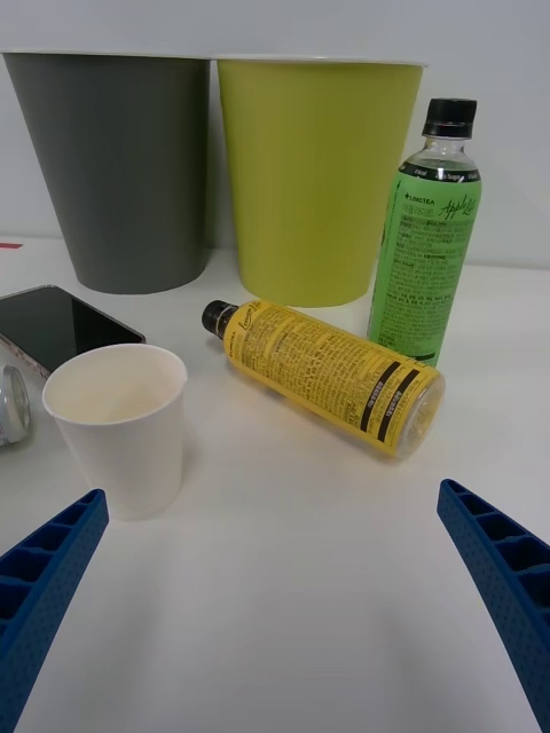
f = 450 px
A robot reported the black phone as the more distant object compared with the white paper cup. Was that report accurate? Yes
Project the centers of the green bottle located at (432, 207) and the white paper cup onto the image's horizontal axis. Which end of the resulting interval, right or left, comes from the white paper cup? Left
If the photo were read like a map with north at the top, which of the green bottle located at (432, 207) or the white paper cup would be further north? The green bottle
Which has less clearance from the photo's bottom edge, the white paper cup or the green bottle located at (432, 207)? The white paper cup
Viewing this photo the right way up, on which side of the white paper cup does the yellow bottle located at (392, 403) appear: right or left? Right
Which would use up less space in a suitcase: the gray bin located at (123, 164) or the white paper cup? The white paper cup
